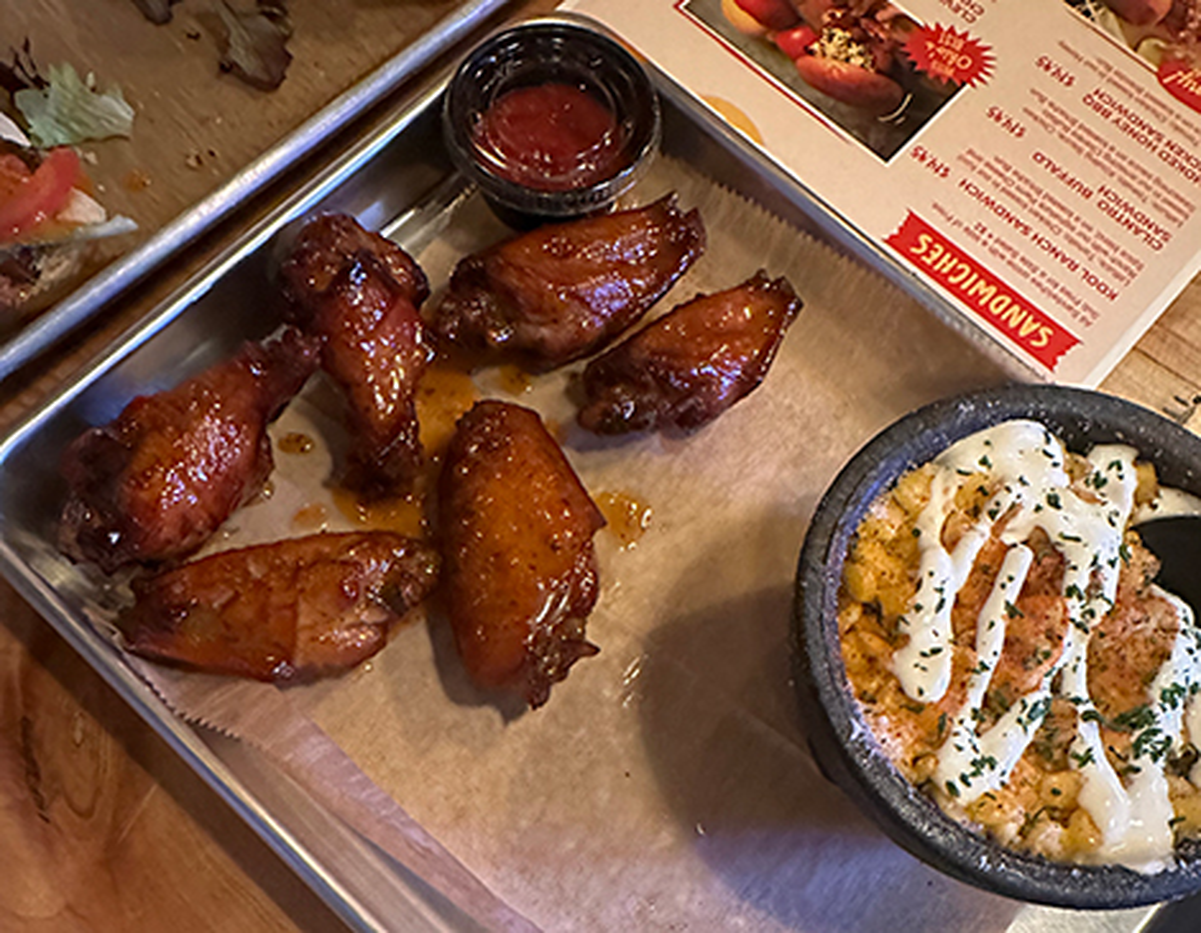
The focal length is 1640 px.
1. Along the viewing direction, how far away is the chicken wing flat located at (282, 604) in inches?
18.1
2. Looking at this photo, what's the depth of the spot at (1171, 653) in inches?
17.4
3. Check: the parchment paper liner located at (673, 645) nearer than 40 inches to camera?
Yes.
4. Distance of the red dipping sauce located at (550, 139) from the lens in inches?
20.3
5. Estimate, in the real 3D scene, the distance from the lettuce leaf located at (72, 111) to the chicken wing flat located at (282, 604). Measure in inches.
7.2
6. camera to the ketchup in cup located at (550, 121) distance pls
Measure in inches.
20.3
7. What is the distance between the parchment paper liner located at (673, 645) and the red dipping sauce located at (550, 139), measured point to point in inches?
6.4
